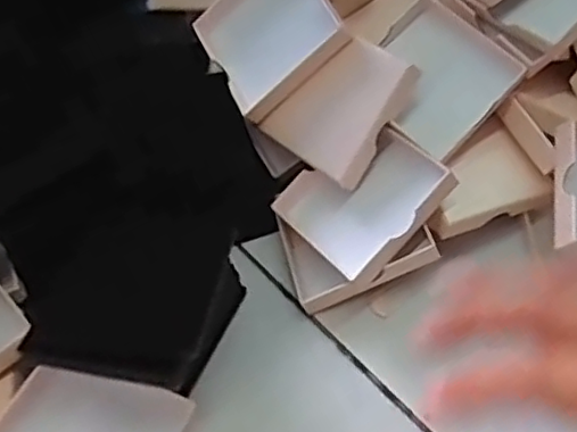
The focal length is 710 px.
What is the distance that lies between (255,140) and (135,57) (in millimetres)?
85

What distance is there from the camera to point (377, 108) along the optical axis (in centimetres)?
39.3

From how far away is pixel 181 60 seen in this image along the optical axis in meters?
0.438

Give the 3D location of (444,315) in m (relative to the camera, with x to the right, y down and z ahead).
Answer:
(0.058, 0.037, 0.262)

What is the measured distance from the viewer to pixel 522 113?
0.406 metres

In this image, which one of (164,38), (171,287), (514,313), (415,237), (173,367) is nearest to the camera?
(514,313)

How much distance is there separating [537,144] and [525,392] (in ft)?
0.677

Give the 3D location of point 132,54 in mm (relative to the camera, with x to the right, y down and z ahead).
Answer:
(-92, -97, 434)

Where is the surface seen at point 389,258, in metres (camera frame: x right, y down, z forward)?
(0.054, 0.023, 0.376)

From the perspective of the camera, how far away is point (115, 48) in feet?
1.459

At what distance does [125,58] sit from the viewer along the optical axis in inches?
16.99

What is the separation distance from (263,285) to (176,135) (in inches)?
3.88

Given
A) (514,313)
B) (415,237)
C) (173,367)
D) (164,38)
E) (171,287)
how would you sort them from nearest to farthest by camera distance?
1. (514,313)
2. (173,367)
3. (171,287)
4. (415,237)
5. (164,38)

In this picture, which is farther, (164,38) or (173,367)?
(164,38)

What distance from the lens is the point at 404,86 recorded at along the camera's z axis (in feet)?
1.282

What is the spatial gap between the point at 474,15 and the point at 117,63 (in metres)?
0.212

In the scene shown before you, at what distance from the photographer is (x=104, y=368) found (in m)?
0.317

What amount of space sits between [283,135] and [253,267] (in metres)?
0.080

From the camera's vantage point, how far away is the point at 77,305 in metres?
0.350

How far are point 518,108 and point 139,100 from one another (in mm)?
220

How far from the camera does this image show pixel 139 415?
0.349 metres
